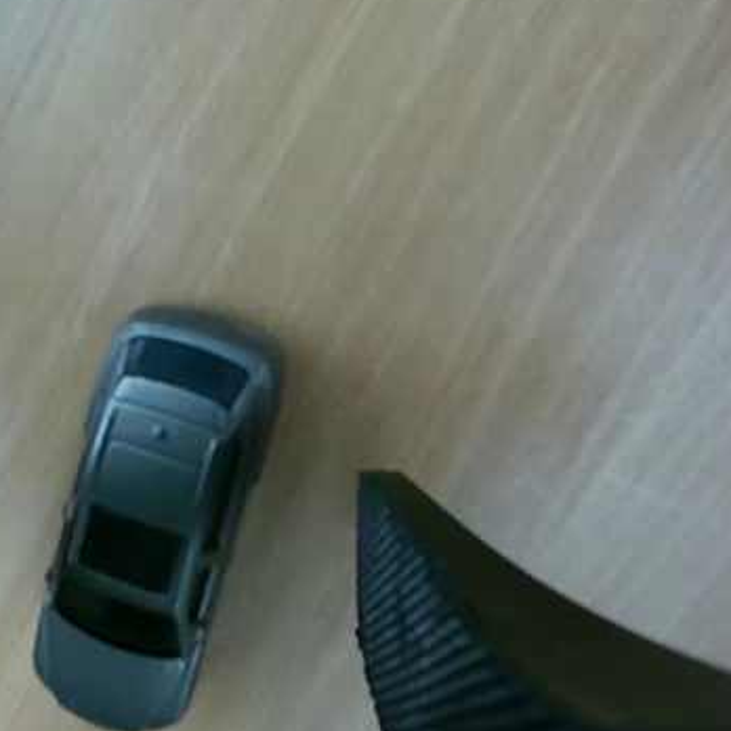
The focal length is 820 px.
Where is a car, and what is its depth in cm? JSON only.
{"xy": [183, 412], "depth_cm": 11.5}
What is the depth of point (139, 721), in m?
0.125
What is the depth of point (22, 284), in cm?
13.2
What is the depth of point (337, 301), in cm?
12.6
